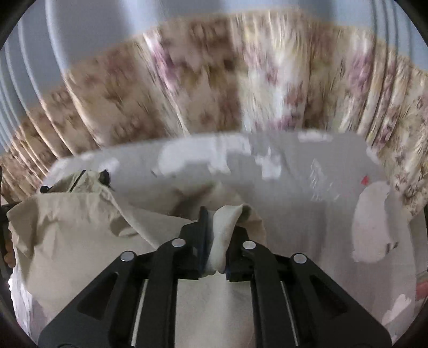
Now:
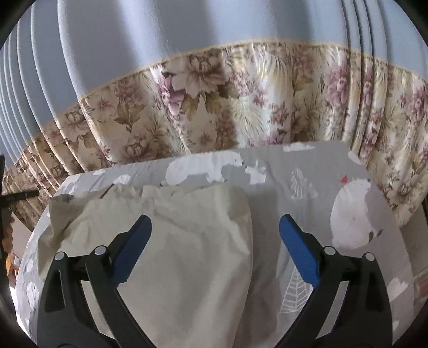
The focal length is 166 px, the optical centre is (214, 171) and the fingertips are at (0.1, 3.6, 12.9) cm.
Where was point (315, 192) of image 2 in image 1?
[336, 194]
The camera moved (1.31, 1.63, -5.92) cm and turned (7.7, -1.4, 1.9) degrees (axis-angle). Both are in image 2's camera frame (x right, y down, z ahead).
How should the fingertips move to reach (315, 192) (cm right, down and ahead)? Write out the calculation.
Same point in image 1: (336, 194)
Lens distortion: too large to triangulate
Estimated depth ≈ 24.0 cm
Right of the camera ≈ 17.1 cm
Down from the camera ≈ 3.6 cm
From the fingertips = (right, down, depth) − fingertips = (17.1, 3.6, 24.0) − (0.1, 3.6, 12.9) = (17.0, 0.0, 11.1) cm
Between the fingers? no
